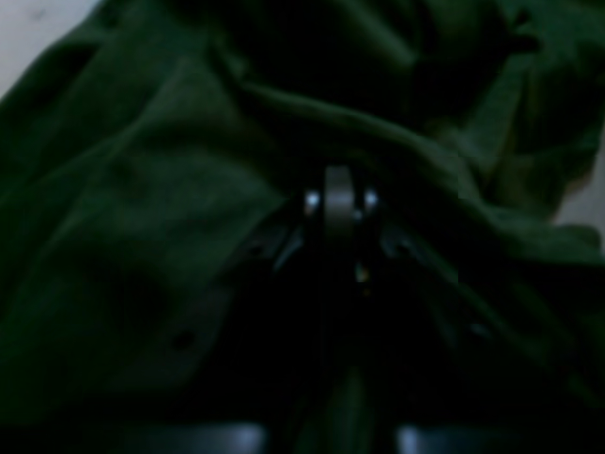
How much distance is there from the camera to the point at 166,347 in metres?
0.064

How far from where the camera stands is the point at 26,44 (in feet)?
0.422

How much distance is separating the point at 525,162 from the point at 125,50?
149mm

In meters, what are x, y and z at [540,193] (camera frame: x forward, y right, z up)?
(0.137, 0.098, 0.014)

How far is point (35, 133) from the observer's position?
11.5 centimetres

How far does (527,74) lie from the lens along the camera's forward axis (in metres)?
0.133

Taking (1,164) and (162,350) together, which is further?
(1,164)

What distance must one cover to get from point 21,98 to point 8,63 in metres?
0.020

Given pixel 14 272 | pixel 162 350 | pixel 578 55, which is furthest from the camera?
pixel 578 55

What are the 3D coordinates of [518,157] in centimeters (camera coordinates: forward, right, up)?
(13.4, 8.7, 2.8)

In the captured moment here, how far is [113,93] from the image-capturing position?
0.115 metres

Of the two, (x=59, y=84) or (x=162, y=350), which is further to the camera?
(x=59, y=84)

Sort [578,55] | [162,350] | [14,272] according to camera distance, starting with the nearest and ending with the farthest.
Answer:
[162,350], [14,272], [578,55]

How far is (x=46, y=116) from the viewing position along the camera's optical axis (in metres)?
0.116

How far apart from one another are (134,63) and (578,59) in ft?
0.565

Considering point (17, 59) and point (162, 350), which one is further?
point (17, 59)

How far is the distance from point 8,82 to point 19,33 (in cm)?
1.9

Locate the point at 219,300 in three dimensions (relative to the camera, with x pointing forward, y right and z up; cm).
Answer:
(7.3, -1.6, -1.5)

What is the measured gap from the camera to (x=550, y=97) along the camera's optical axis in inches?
5.42

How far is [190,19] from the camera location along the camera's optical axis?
0.407ft

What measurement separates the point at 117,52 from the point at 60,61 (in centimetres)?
1.9

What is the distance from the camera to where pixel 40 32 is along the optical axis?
0.130m

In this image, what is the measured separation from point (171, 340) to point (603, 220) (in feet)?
0.627
